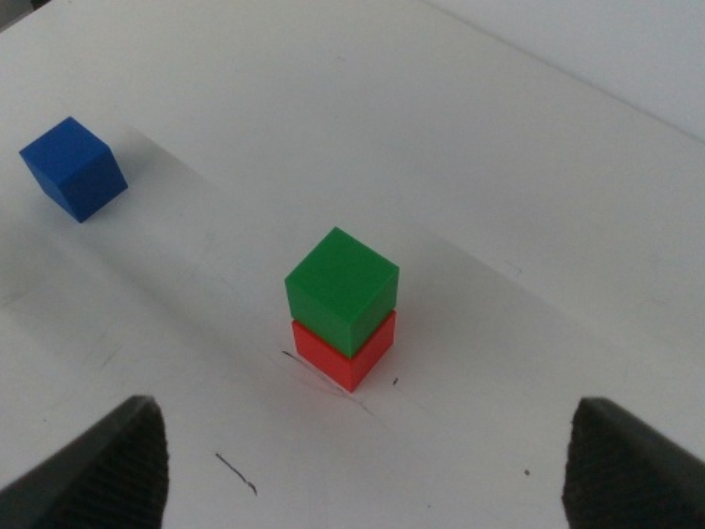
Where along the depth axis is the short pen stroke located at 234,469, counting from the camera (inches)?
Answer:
17.5 in from the camera.
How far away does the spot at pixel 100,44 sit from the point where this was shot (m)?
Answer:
0.637 m from the camera.
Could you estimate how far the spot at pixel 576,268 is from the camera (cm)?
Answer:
I'd say 52.5 cm.
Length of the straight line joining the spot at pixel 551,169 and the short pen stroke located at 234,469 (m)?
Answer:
approx 0.353 m
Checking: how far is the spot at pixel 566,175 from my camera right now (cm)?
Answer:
It's roughly 56.9 cm from the lens.
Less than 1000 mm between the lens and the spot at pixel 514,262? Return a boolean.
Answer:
true
